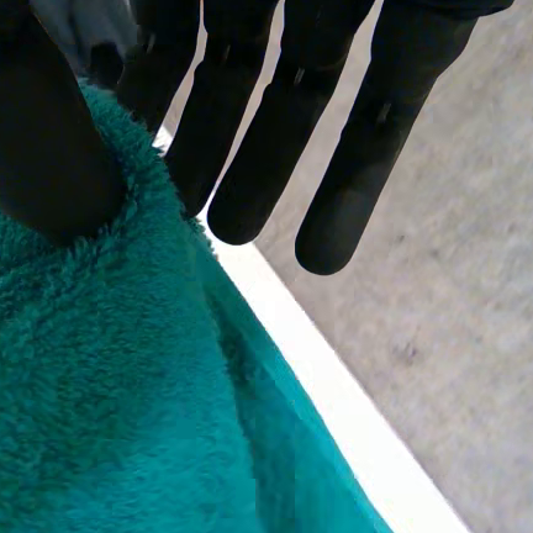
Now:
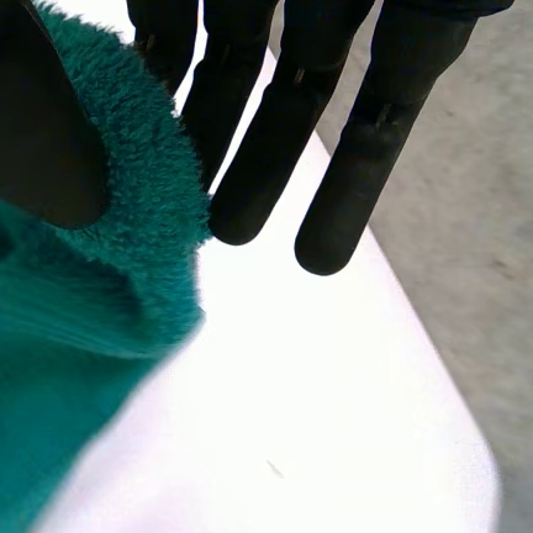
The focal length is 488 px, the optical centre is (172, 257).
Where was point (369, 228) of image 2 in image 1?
[418, 464]
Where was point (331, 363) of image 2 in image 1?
out of view
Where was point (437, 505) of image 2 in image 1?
out of view
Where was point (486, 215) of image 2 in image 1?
out of view
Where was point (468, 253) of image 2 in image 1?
out of view
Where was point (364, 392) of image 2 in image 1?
out of view
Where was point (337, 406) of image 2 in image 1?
out of view
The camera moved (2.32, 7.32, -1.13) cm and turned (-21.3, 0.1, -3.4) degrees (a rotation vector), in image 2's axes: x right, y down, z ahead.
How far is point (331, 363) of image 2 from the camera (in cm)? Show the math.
Same point in image 1: out of view, so can't triangulate
Depth by eye ~ 42.0 cm
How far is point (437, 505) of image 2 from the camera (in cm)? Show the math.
Same point in image 1: out of view, so can't triangulate
Depth by eye ~ 44.9 cm
